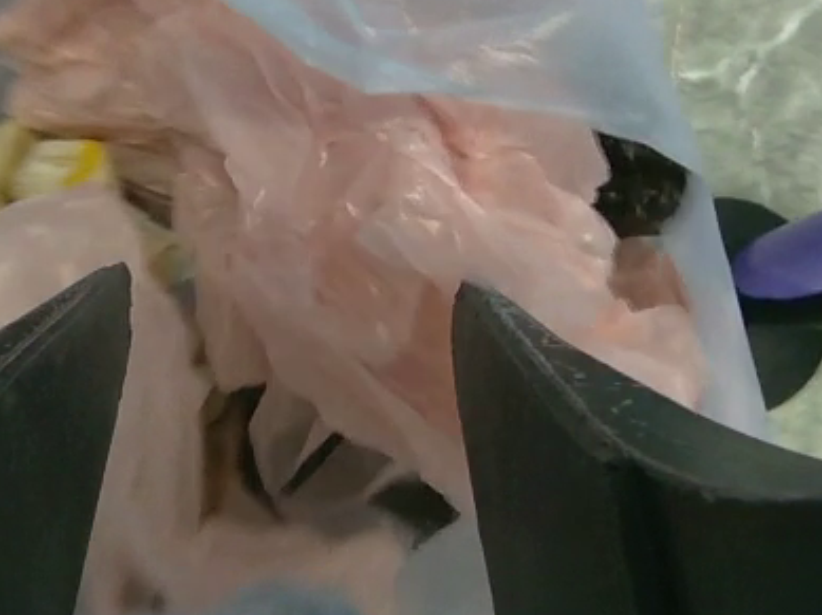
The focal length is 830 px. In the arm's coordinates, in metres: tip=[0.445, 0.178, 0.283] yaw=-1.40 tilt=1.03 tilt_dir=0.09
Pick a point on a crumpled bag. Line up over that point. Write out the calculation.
Crumpled bag: at (347, 144)
Where the gripper would land: (282, 291)
Gap right in the image ≈ 0.011 m
Gap up in the image ≈ 0.027 m
Image right, in the arm's axes = (cos(yaw), sin(yaw)) = (cos(-1.40), sin(-1.40)) = (0.170, -0.985)
Image up, in the arm's axes = (-sin(yaw), cos(yaw)) = (0.985, 0.170)
Move = gap right × image right + gap up × image up = 0.011 × (0.170, -0.985) + 0.027 × (0.985, 0.170) = (0.028, -0.006) m
New position = tip + move = (0.445, 0.178) + (0.028, -0.006) = (0.473, 0.172) m
Distance to move = √(0.028² + (-0.006)²) = 0.029 m
Lined up before the move (within 0.02 m)? 0.029 ≥ 0.02, so no
